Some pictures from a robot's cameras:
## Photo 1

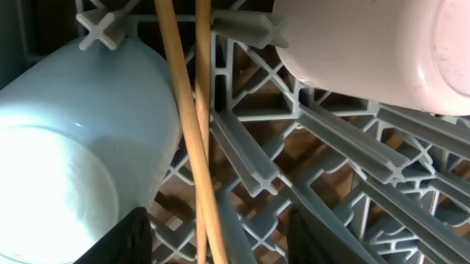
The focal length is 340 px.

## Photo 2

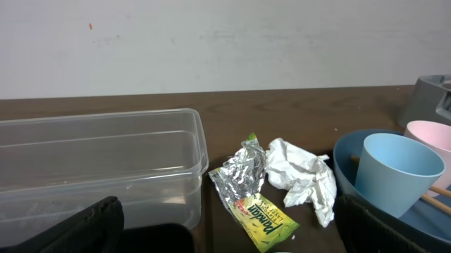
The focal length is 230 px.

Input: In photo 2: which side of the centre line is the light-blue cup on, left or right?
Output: right
